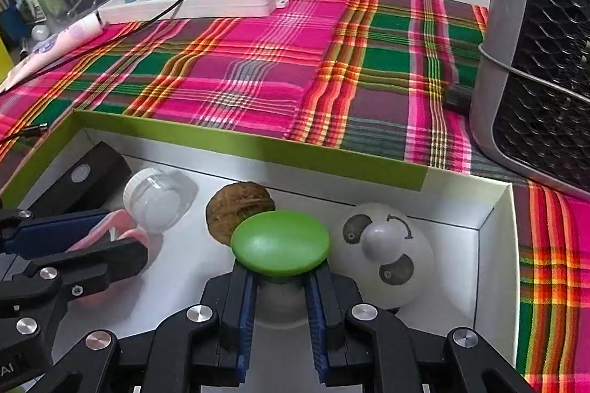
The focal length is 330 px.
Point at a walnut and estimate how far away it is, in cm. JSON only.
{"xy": [235, 202], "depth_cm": 13.4}
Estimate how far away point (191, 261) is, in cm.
14.3
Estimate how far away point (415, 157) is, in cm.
17.0
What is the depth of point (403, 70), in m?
0.227
